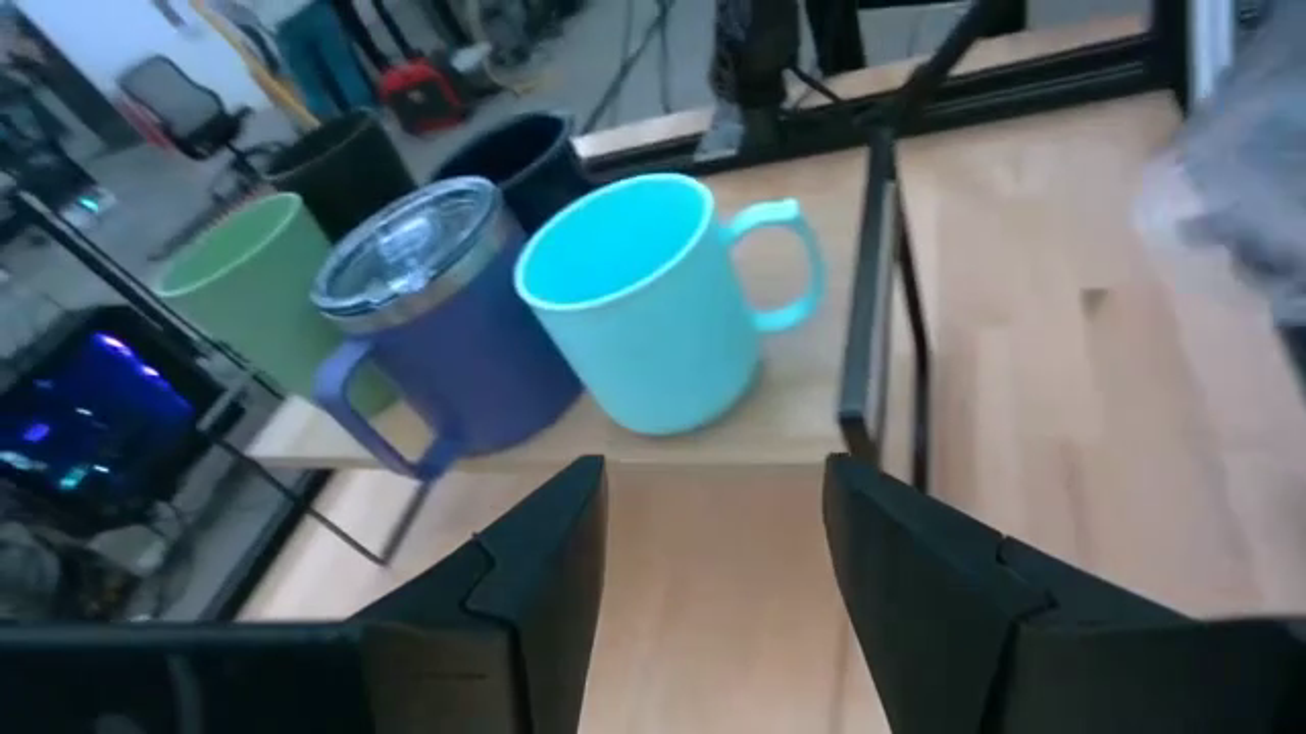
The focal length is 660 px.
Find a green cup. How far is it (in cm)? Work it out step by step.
Position in the image: (233, 282)
Edges: (230, 342), (316, 221)
Apparent size = √((316 − 230)² + (342 − 221)²) = 148 px
Real size ≈ 8.0 cm
Distance from the camera = focal length × real size / apparent size = 660 × 8.0 / 148 = 35.7 cm
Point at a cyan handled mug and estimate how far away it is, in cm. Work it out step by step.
Position in the image: (678, 363)
Edges: (571, 363), (795, 202)
Apparent size = √((795 − 571)² + (363 − 202)²) = 276 px
Real size ≈ 10.8 cm
Distance from the camera = focal length × real size / apparent size = 660 × 10.8 / 276 = 25.8 cm
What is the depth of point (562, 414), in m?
0.340
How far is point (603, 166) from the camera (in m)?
0.856
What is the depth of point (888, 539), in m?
0.082
